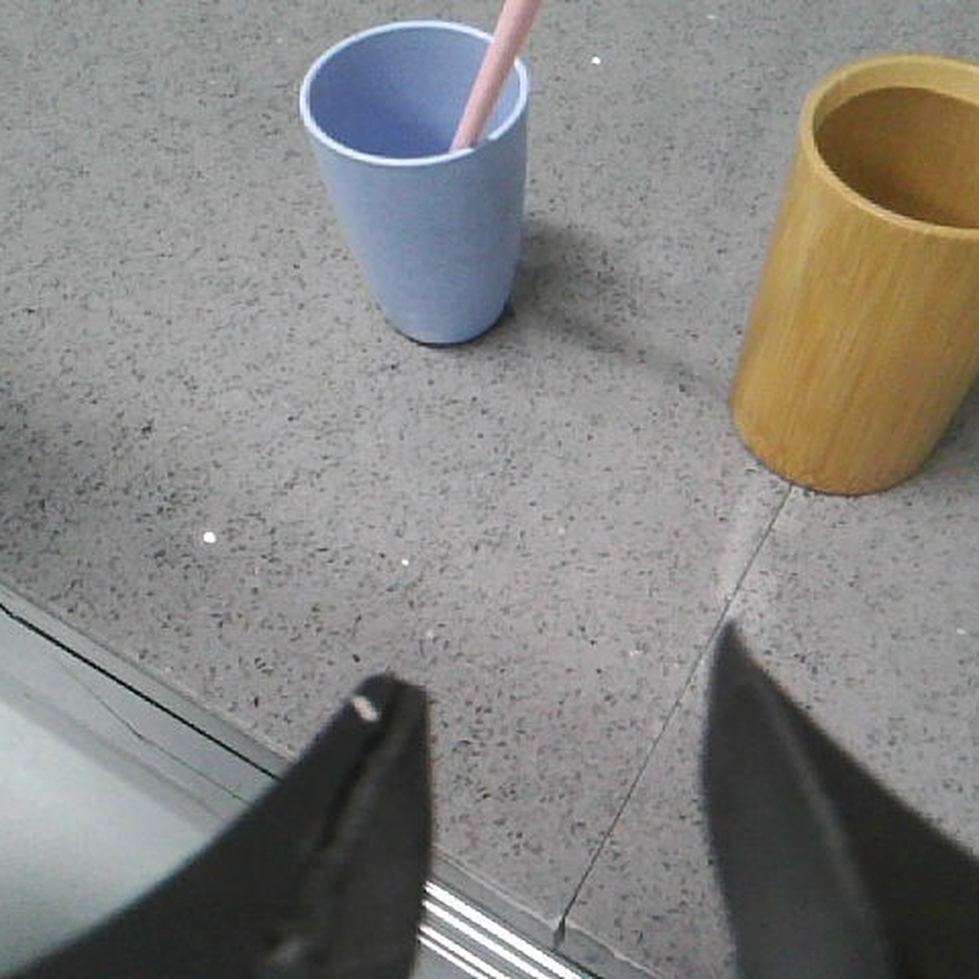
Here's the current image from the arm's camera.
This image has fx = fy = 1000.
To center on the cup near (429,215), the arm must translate left.
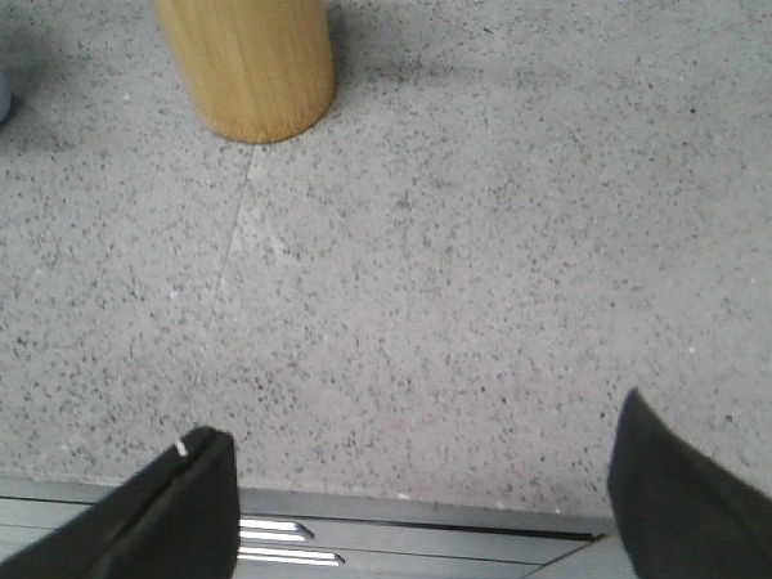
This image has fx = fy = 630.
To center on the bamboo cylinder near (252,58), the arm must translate left.
